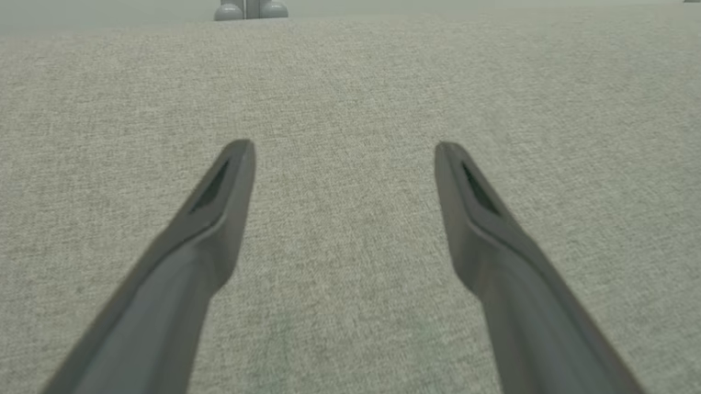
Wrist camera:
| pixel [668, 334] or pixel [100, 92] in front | Pixel [668, 334]. |
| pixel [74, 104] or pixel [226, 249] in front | Pixel [226, 249]. |
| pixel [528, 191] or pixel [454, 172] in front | Pixel [454, 172]. |
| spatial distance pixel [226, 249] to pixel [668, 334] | 16.7 cm. |
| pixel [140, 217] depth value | 17.6 cm. |
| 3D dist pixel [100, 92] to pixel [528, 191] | 22.2 cm. |
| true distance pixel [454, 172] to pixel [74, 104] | 20.8 cm. |
